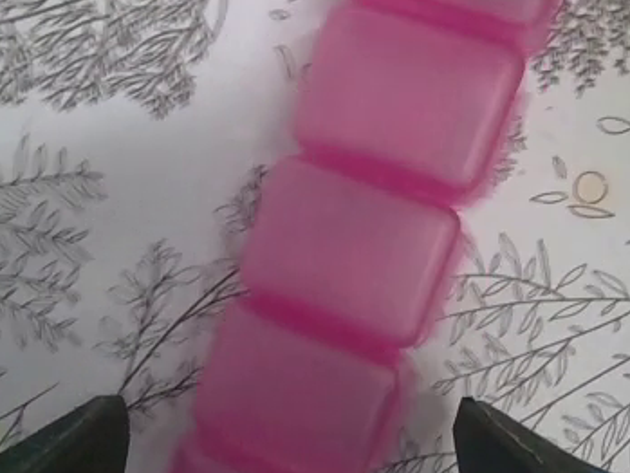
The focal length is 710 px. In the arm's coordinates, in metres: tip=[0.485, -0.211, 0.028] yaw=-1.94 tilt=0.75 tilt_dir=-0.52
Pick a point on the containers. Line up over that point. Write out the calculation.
Containers: at (349, 251)
Spot straight below the gripper: (291, 415)
Error right in the picture ≈ 0.009 m
Error up in the picture ≈ 0.035 m
Picture right, in the arm's axes = (cos(yaw), sin(yaw)) = (cos(-1.94), sin(-1.94)) = (-0.361, -0.933)
Picture up, in the arm's axes = (-sin(yaw), cos(yaw)) = (0.933, -0.361)
Move = error right × picture right + error up × picture up = 0.009 × (-0.361, -0.933) + 0.035 × (0.933, -0.361) = (0.029, -0.021) m
Target = tip + move = (0.485, -0.211) + (0.029, -0.021) = (0.514, -0.232) m
Length of the move = √(0.029² + (-0.021)²) = 0.036 m
Lined up before the move (within 0.02 m)? 0.036 ≥ 0.02, so no
